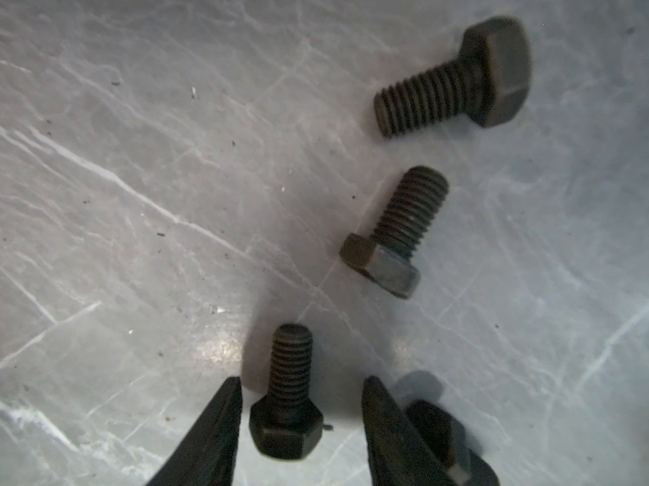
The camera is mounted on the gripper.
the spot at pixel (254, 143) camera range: 87 mm
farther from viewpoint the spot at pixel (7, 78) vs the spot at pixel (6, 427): The spot at pixel (6, 427)
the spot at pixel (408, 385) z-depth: 103 mm
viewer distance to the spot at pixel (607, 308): 98 mm
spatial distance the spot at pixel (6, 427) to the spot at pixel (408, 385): 164 mm
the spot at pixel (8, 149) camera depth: 85 mm
